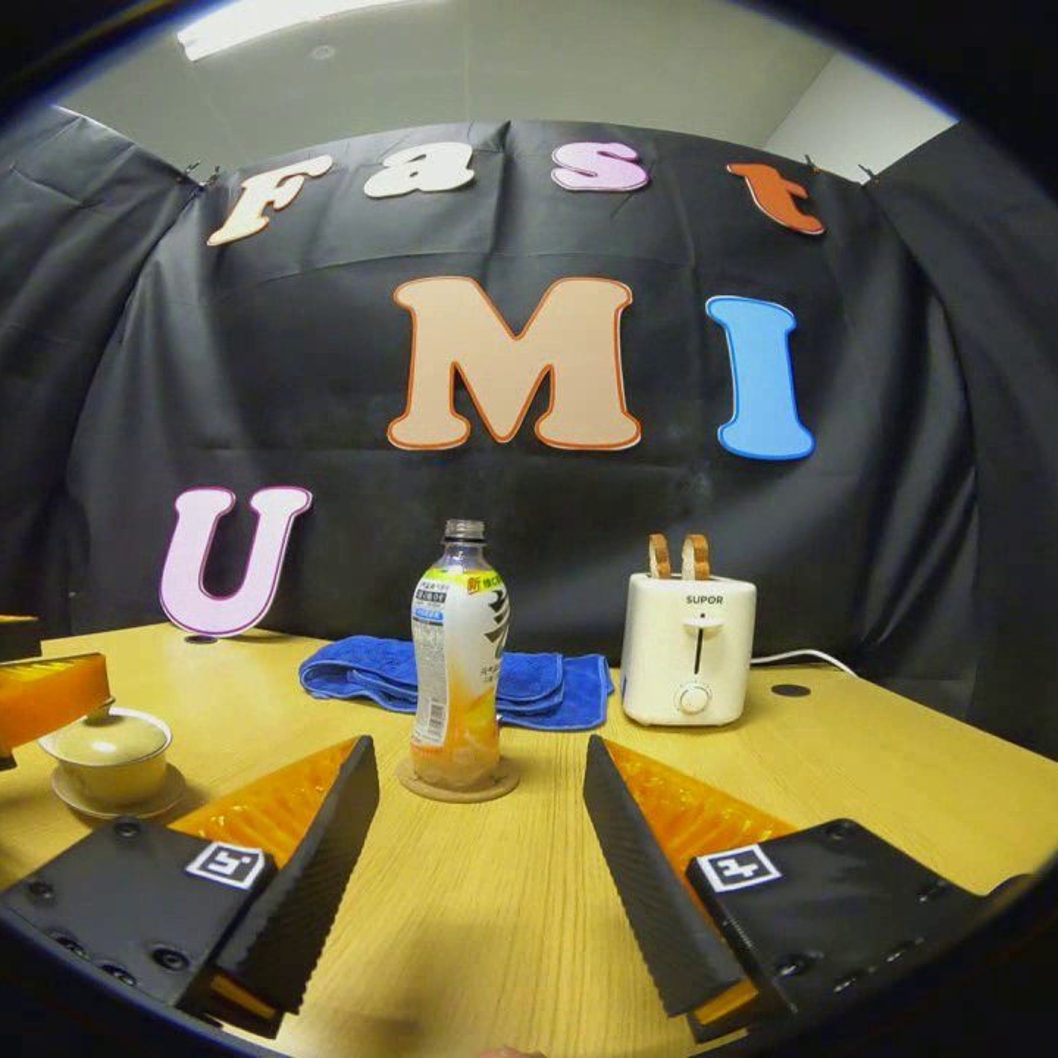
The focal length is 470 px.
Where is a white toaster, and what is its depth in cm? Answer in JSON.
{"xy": [691, 614], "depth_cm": 40.5}
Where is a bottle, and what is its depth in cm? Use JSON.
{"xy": [463, 607], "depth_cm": 27.8}
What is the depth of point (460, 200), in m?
0.68
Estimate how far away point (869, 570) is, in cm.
56.5
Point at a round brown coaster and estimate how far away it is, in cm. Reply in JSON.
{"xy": [501, 781], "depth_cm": 31.6}
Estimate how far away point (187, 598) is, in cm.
67.6
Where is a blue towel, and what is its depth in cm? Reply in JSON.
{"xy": [554, 692], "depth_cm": 48.8}
